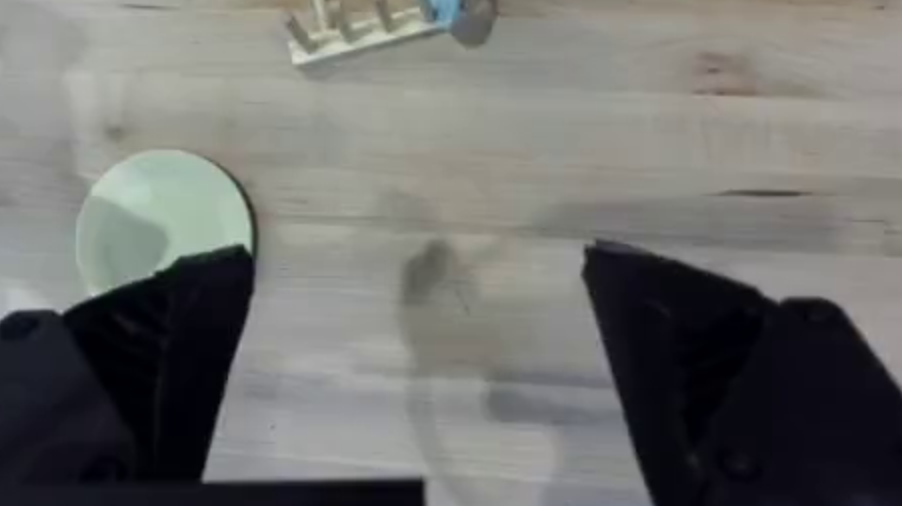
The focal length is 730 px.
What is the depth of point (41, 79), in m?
0.482
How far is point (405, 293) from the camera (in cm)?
45.0
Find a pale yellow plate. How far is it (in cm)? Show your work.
Pixel: (167, 207)
Opposite edges: (77, 234), (239, 190)
Span in pixels = sqrt((239 - 77)^2 + (234 - 190)^2) = 168 px
True span ≈ 11.1 cm
Depth = focal length * true span / span in pixels = 730 * 11.1 / 168 = 48.2 cm
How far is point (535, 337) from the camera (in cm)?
44.1
